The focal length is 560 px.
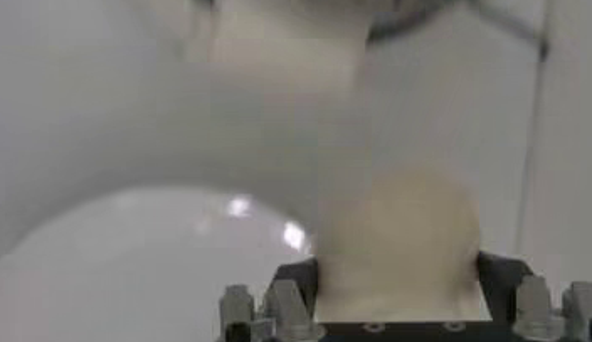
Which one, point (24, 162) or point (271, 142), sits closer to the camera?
point (24, 162)

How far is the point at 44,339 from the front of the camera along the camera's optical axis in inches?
17.43

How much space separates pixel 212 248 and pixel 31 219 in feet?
0.44

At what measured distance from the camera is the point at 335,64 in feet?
1.01

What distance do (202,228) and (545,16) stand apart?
0.43 m

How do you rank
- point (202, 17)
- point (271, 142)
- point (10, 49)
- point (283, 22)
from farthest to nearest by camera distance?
1. point (271, 142)
2. point (10, 49)
3. point (202, 17)
4. point (283, 22)

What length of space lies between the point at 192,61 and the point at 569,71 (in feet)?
1.25

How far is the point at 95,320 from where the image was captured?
453mm

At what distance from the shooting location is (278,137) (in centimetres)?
50.1

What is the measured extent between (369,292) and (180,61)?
1.023 feet

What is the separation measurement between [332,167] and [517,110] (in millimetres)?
223

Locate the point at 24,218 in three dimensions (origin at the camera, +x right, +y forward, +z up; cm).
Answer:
(-19.7, 44.5, -3.4)

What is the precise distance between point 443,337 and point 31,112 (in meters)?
0.39

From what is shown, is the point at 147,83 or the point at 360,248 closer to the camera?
the point at 360,248

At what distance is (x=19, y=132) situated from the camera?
1.456ft

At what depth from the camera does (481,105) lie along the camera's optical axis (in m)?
0.56

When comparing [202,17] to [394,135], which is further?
[394,135]

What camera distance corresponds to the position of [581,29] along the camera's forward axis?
0.55 m

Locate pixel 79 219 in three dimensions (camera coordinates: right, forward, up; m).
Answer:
(-0.156, 0.437, -0.035)

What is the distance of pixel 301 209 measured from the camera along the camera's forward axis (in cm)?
50.7

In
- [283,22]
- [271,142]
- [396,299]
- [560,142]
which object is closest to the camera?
[396,299]

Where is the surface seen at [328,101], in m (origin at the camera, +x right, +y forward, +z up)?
(0.031, 0.515, 0.064)

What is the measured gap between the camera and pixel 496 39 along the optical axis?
1.867ft
